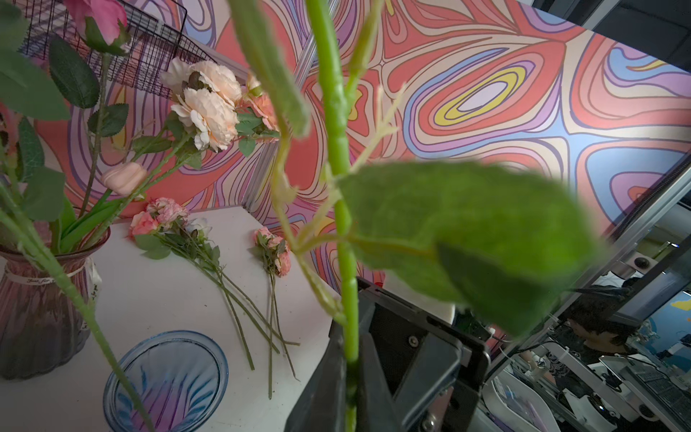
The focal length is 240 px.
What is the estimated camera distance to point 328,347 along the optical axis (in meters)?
0.086

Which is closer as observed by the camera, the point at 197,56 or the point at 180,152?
the point at 180,152

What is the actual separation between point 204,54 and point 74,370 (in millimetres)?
616

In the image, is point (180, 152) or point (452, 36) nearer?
point (180, 152)

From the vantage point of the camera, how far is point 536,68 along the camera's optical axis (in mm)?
616

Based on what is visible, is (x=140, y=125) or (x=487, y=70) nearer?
(x=140, y=125)

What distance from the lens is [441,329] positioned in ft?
0.504

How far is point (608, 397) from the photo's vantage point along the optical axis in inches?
22.76

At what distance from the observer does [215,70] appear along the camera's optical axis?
33.4cm

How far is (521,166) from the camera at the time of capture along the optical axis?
0.656 meters

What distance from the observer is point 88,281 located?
0.336 metres

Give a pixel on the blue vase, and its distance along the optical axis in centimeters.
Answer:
[187, 382], 27.0 centimeters

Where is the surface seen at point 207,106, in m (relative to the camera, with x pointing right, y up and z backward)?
(-0.179, 0.126, -0.308)

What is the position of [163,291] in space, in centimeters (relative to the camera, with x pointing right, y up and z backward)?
(-40.8, -16.4, -53.3)

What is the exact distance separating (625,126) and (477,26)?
0.424m

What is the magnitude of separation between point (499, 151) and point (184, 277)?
2.885 feet

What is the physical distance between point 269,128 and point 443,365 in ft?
1.288

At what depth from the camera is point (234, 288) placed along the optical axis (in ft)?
2.090
